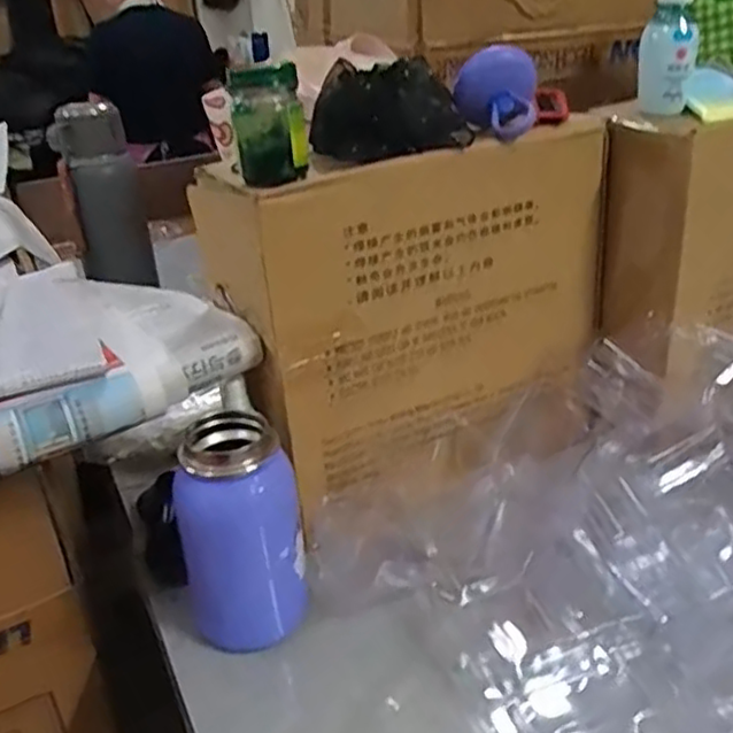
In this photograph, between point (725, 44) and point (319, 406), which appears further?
point (725, 44)

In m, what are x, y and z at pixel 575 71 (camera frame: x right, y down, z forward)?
(0.210, -0.297, 0.783)

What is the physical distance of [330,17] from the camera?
100.7 cm

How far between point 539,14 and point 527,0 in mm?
17

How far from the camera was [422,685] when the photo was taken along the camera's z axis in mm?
468

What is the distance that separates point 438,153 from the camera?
511 millimetres

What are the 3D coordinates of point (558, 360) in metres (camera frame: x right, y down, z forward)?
(0.158, -0.005, 0.637)

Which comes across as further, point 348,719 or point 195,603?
point 195,603

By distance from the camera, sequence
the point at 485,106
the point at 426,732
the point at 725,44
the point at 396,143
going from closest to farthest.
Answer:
the point at 426,732 → the point at 396,143 → the point at 485,106 → the point at 725,44

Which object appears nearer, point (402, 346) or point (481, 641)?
point (481, 641)

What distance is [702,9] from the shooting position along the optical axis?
0.64 meters

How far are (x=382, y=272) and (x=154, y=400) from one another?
0.17 m

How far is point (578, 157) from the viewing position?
56.7 centimetres

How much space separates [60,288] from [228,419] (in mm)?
263

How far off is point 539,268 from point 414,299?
0.376 feet

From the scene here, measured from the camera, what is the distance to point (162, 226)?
1339mm

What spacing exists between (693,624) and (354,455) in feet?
0.81

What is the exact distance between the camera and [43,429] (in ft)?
1.49

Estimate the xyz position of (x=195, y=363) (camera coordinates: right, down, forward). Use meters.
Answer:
(-0.110, -0.002, 0.502)

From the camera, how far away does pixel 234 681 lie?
47.9cm

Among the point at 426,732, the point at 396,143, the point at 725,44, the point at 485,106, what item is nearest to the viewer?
the point at 426,732

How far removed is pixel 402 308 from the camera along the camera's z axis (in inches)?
21.40

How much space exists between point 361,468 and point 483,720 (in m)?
0.20
